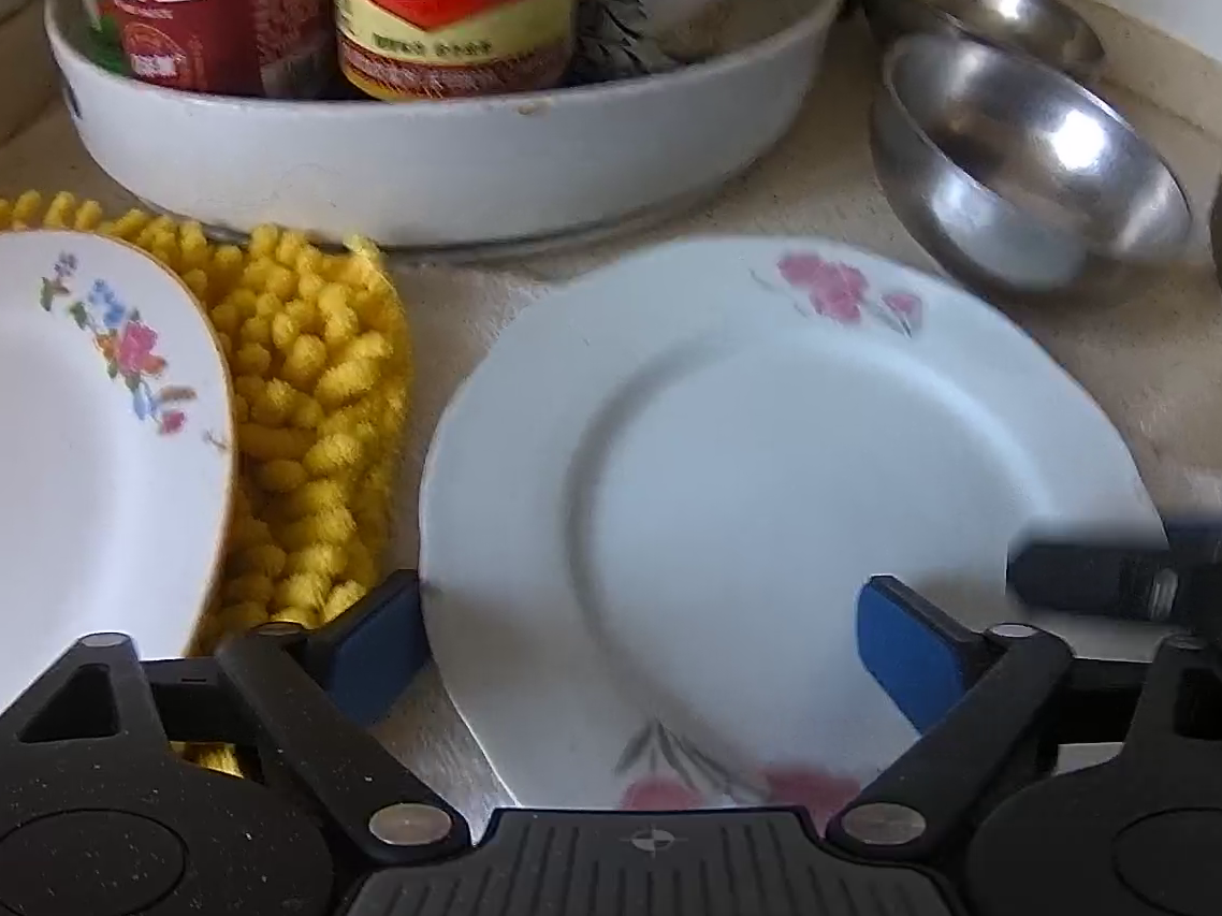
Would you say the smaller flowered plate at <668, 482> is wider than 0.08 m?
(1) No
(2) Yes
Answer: 2
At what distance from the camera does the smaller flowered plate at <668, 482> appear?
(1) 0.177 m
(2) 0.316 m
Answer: 1
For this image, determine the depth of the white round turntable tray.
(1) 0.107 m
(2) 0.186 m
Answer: 2
